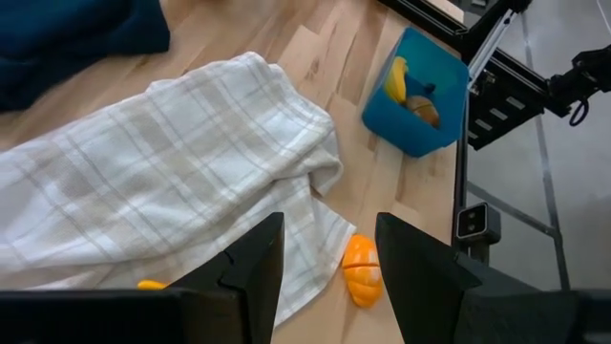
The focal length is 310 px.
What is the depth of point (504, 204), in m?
1.868
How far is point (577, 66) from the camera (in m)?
0.629
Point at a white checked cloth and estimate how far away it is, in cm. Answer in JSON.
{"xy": [138, 187], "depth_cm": 27.2}
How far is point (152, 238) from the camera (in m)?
0.257
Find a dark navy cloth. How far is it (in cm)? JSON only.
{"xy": [60, 33], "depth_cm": 29.6}
